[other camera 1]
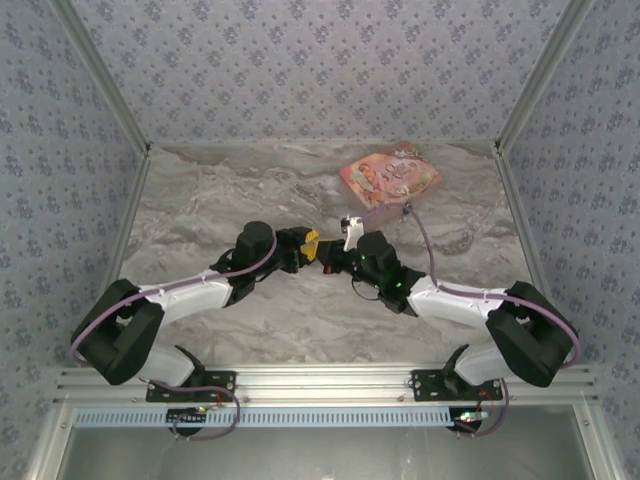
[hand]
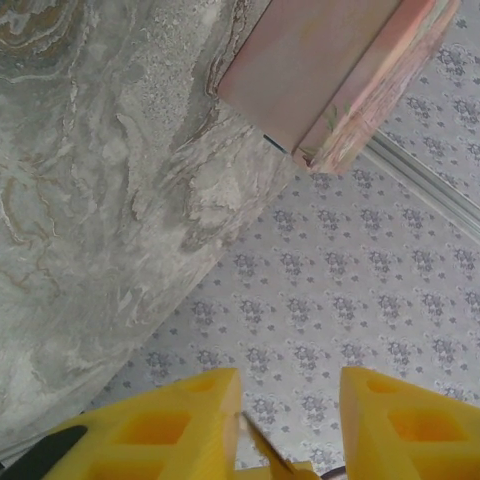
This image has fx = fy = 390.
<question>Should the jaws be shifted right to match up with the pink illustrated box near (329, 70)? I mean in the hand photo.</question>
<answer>yes</answer>
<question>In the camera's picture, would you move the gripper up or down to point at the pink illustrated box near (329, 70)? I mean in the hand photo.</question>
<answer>up</answer>
